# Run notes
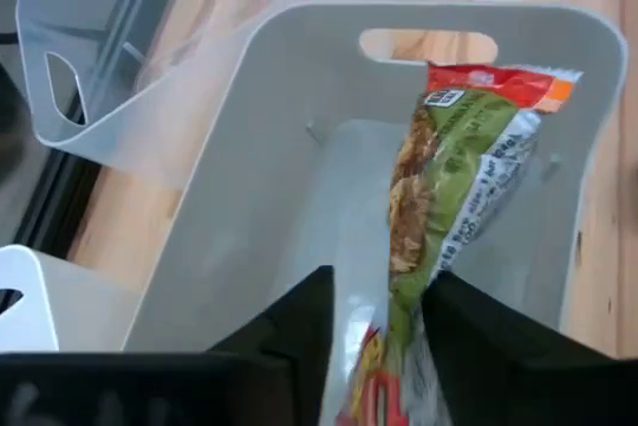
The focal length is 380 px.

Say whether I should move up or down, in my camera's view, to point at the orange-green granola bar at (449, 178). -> Up
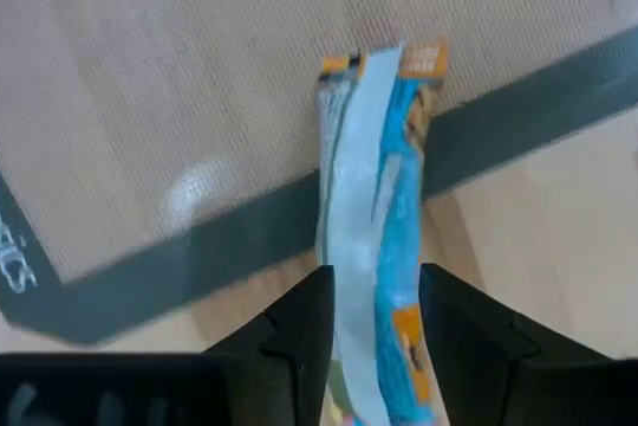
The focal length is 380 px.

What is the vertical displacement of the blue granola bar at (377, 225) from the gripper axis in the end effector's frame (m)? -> 0.011 m up
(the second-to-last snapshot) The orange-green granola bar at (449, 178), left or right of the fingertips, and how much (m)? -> 0.014 m right
